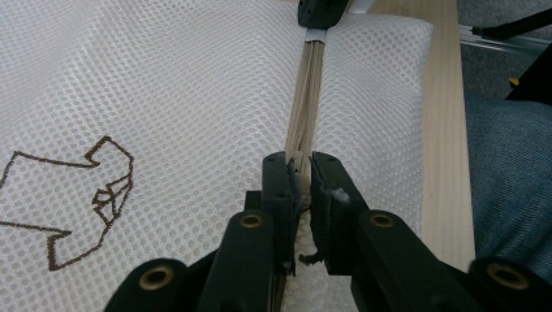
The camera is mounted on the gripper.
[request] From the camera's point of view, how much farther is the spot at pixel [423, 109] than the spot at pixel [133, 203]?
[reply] Roughly 28 mm
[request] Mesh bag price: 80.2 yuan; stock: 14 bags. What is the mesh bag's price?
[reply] The mesh bag's price is 80.2 yuan.
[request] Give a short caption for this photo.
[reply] A black gripper works along a beige strip on a white mesh fabric.
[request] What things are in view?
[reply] A white mesh cloth with a brown outline design, a beige zipper-like strip, black grippers, a light wooden surface and some blue fabric are in view.
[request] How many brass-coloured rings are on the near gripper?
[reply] Four rings
